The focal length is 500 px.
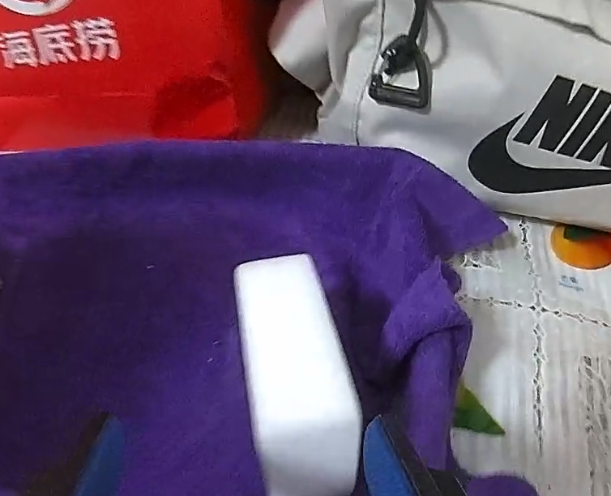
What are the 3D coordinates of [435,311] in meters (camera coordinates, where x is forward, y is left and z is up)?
(0.181, -0.049, -0.023)

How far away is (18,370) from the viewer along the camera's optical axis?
20.6cm

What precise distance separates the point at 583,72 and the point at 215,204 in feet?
0.70

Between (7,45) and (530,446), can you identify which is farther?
(7,45)

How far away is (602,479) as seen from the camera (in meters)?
0.18

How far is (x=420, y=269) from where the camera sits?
8.14 inches

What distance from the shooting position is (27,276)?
0.25 m

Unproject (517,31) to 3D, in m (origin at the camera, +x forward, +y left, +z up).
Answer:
(0.216, -0.107, 0.108)

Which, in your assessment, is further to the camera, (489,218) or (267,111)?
(267,111)

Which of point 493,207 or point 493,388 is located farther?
point 493,207

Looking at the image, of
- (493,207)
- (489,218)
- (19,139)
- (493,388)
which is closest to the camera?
(493,388)

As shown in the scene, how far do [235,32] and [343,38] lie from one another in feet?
0.20

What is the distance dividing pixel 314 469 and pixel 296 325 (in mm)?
48

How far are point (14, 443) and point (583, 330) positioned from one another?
28.5 cm

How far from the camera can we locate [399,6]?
23.6 centimetres

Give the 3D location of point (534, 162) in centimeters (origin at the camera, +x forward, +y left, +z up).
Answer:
(24.7, -12.4, 4.8)

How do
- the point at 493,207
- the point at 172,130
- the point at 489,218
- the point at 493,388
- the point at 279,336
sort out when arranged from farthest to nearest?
the point at 172,130, the point at 493,207, the point at 489,218, the point at 493,388, the point at 279,336

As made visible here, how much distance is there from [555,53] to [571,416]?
0.570 feet

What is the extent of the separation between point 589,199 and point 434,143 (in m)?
0.10

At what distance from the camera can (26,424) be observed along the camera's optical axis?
0.19 m

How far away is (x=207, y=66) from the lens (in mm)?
269

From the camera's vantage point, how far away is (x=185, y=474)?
6.95 inches

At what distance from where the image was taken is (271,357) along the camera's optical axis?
6.22 inches
